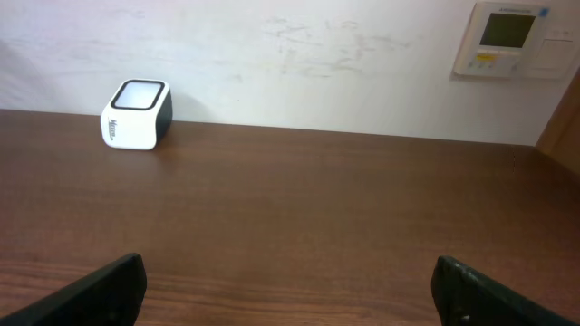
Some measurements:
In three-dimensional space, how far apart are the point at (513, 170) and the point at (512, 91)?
approx. 16.8 cm
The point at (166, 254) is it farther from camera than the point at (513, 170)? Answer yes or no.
no
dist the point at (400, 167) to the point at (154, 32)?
approx. 50.9 cm
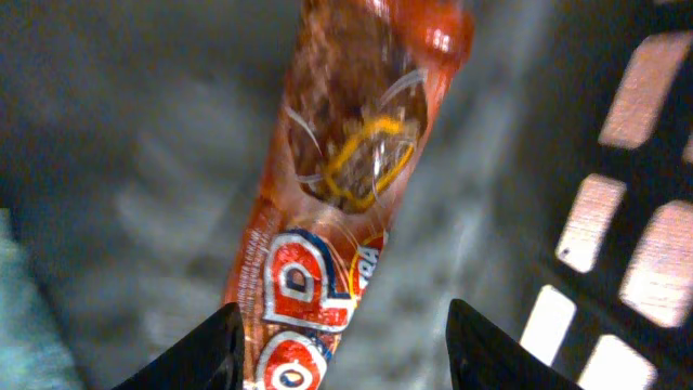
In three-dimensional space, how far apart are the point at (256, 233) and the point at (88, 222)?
approx. 6.9 cm
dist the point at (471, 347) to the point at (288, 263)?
approx. 5.0 cm
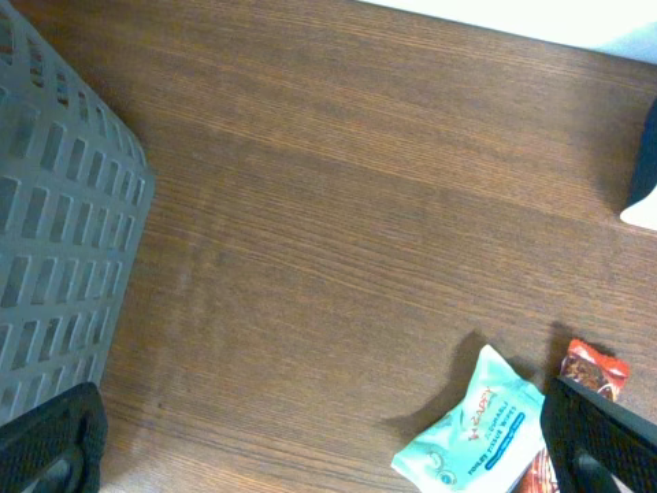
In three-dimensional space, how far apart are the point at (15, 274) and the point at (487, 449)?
approx. 33.5 cm
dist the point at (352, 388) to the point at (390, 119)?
approx. 23.5 cm
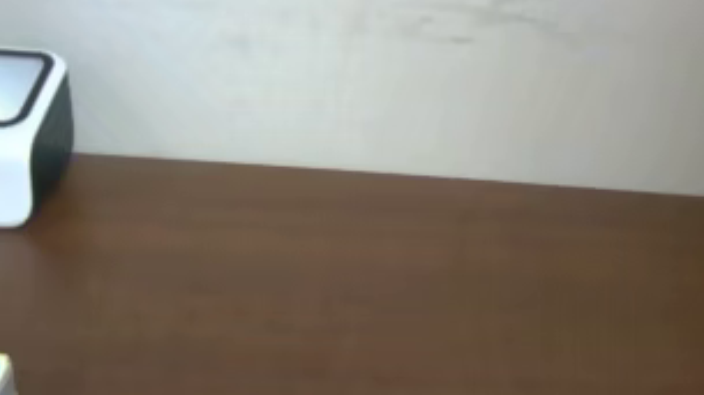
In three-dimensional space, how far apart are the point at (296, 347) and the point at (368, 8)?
approx. 28.6 cm
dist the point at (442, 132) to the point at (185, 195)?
approx. 21.1 cm
